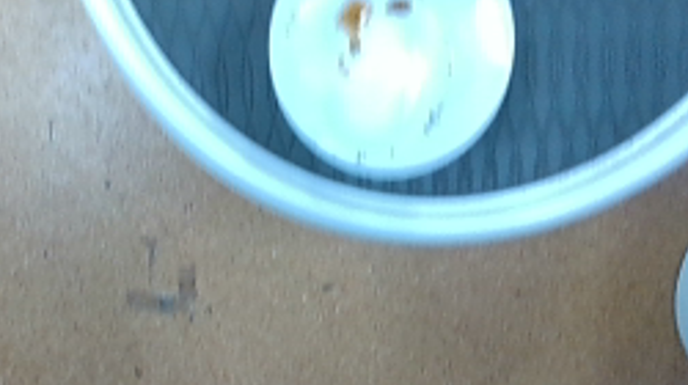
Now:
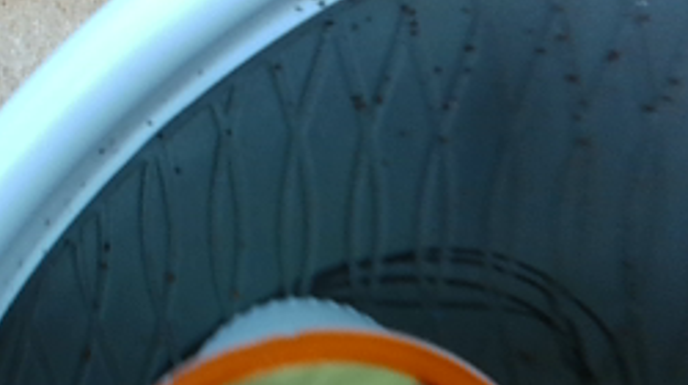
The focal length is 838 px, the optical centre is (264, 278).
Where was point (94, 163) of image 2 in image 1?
out of view
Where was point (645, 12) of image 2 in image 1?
out of view
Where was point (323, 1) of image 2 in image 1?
out of view
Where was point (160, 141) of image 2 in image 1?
out of view
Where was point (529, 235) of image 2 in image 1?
out of view
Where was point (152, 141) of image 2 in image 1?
out of view
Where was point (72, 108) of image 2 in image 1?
out of view
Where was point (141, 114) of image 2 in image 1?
out of view
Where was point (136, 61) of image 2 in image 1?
out of view
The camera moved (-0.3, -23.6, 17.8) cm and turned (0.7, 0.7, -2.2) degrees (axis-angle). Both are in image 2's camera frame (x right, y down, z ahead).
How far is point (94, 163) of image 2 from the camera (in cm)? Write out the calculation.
Match in image 1: out of view, so can't triangulate
Depth by eye ~ 11.7 cm
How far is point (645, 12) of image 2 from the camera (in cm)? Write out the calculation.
Match in image 1: out of view, so can't triangulate
Depth by eye ~ 11.4 cm
